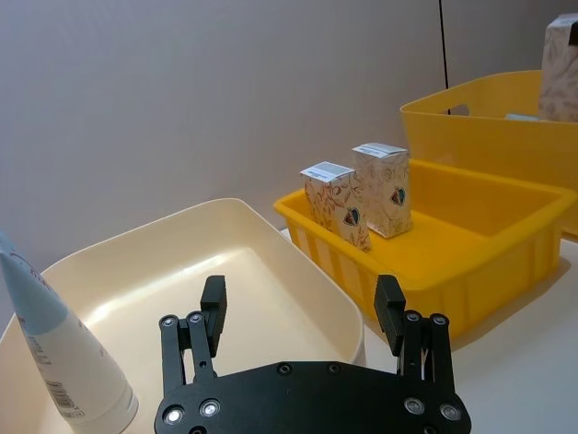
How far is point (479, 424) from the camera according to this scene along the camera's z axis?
219 mm

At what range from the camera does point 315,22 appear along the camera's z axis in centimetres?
46.5

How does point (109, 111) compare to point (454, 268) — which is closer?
point (454, 268)

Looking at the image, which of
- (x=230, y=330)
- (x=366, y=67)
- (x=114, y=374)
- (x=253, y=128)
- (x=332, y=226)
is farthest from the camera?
(x=366, y=67)

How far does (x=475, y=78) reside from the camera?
594 mm

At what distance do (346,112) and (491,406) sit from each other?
40.2cm

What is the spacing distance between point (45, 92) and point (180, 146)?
14.8 cm

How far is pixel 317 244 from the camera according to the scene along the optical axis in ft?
1.176

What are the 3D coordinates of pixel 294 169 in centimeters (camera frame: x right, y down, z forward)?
(0.7, -6.8, 51.6)

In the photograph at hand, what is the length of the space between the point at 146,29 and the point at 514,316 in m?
0.452

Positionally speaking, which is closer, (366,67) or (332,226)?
(332,226)

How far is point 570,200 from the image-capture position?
0.275m

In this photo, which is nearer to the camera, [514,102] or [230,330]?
[230,330]

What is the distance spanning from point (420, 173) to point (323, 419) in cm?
37.4

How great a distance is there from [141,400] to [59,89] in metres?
0.324

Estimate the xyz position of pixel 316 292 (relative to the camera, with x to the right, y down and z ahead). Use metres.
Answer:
(0.022, 0.060, 0.289)

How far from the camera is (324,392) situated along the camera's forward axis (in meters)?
0.119

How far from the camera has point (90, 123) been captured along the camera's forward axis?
403 millimetres

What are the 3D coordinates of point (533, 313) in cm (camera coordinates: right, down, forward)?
(19.1, 7.5, 27.9)

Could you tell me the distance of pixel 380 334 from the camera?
30.1 centimetres

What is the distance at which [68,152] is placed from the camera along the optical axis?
1.322 ft

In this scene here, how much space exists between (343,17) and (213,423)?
50.1 cm

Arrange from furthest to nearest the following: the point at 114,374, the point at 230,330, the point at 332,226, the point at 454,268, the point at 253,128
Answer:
1. the point at 253,128
2. the point at 332,226
3. the point at 230,330
4. the point at 114,374
5. the point at 454,268
